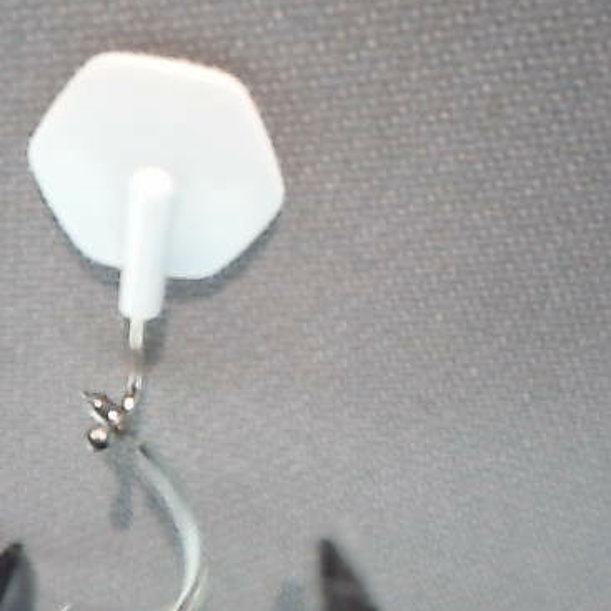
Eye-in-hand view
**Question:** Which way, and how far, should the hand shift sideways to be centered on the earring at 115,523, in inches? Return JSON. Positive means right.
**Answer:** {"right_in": -0.6}

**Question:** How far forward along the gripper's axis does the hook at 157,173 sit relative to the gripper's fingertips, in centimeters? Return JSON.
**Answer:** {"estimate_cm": 2.3}

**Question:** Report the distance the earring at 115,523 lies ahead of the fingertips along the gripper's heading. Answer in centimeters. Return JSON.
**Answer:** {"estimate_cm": 2.8}

